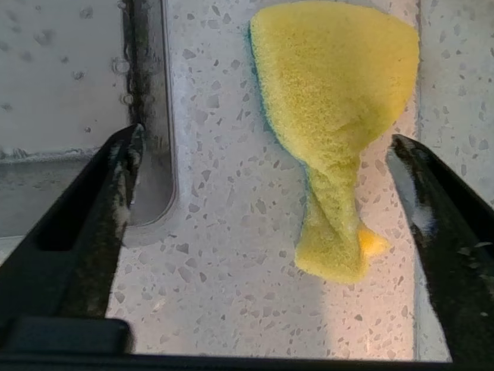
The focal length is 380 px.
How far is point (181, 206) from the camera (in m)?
0.144
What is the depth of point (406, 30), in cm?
14.7
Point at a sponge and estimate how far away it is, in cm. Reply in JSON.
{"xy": [335, 104], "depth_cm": 13.4}
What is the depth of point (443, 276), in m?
0.087
